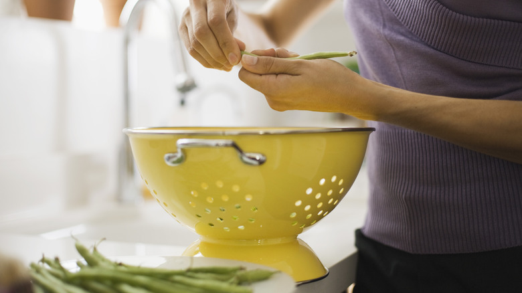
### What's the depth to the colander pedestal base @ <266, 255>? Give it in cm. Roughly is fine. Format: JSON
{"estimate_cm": 81}

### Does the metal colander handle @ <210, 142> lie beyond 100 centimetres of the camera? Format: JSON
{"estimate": false}

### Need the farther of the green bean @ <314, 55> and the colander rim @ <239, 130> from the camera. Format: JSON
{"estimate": "green bean"}

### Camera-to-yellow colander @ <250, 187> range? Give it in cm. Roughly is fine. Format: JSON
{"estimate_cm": 76}

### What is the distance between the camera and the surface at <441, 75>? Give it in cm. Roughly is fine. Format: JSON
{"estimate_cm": 93}

